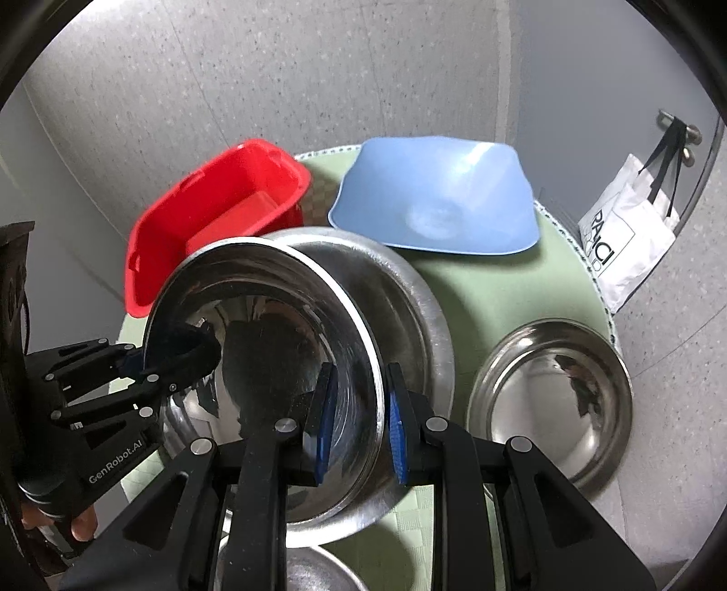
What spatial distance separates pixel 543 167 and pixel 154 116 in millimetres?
1561

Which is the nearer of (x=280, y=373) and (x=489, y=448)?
(x=489, y=448)

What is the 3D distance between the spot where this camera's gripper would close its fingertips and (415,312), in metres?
0.05

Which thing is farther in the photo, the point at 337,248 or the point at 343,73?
the point at 343,73

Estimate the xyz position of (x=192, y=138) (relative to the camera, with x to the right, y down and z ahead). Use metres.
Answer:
(-0.611, -0.584, 0.863)

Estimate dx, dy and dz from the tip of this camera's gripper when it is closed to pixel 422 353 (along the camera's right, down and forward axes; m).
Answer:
(0.039, -0.001, 0.025)

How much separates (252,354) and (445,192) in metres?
0.25

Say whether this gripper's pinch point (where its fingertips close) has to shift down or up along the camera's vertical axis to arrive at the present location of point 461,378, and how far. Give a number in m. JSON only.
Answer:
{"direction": "down", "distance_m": 0.034}

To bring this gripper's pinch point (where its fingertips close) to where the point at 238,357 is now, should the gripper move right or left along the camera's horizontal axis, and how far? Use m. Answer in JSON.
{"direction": "left", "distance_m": 0.079}

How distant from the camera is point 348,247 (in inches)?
7.50

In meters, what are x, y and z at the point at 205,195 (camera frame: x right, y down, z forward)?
(-0.210, -0.136, 0.356)

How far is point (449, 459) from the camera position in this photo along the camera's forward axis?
0.215 feet

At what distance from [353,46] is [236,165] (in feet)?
2.50

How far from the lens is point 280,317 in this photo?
7.08 inches

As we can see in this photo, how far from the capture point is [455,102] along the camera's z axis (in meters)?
0.94

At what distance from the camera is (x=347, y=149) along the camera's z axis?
0.40 m

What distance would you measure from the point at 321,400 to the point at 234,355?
0.362 feet

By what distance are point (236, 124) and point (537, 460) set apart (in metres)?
1.16

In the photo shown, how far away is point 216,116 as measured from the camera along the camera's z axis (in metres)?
0.82

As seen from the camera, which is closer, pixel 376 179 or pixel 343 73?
pixel 376 179

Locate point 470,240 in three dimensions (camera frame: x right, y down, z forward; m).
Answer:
(0.114, -0.048, 0.257)

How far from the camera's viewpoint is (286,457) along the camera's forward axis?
0.07 metres

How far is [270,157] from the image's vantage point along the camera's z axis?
1.031 feet

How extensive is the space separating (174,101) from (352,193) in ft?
3.16

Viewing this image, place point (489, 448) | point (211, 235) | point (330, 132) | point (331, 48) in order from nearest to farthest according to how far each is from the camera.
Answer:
point (489, 448)
point (211, 235)
point (331, 48)
point (330, 132)

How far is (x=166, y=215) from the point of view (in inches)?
13.18

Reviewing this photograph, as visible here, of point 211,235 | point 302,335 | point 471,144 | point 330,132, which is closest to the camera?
point 302,335
